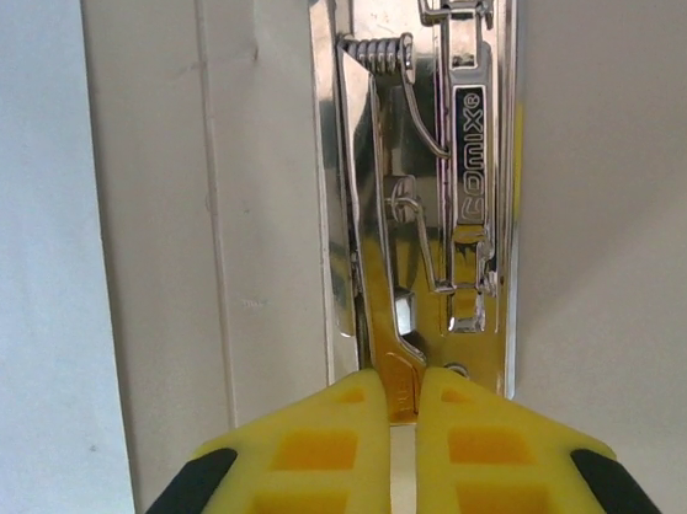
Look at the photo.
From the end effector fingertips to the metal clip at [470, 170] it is 46mm.
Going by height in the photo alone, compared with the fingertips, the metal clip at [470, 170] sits higher.
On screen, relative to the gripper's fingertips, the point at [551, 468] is lower.
